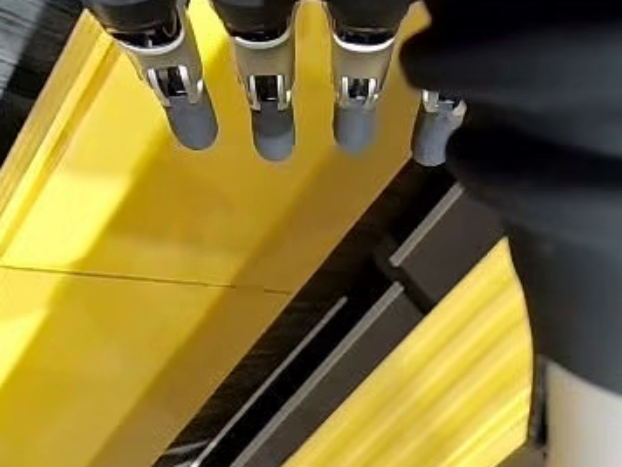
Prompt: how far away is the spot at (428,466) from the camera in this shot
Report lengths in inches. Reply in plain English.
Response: Along the camera's viewing axis, the spot at (428,466) is 8.1 inches out.

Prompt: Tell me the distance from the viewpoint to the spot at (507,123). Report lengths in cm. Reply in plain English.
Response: The spot at (507,123) appears at a camera distance of 6.1 centimetres.

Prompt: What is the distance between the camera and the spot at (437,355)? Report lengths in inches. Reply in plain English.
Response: Along the camera's viewing axis, the spot at (437,355) is 8.4 inches out.

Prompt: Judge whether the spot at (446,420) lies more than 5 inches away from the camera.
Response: yes

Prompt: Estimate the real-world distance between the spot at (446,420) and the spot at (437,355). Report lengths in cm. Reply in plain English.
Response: As the crow flies, the spot at (446,420) to the spot at (437,355) is 2.4 centimetres.

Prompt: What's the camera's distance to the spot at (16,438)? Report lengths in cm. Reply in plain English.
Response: The camera is separated from the spot at (16,438) by 65.3 centimetres.

